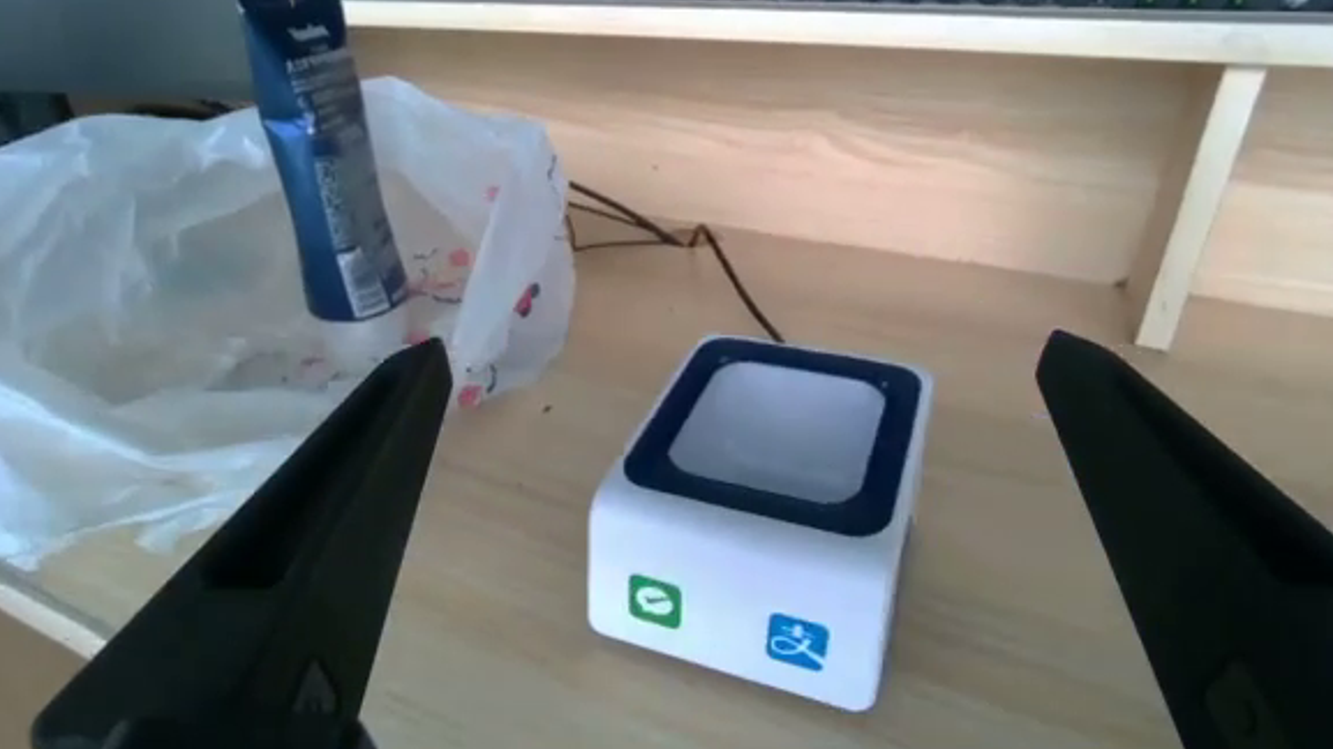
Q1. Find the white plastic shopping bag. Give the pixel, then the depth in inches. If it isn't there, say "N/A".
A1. column 167, row 368, 16.3 inches

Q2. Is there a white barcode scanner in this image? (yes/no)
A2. Yes

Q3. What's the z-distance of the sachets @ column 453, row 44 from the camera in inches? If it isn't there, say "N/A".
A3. N/A

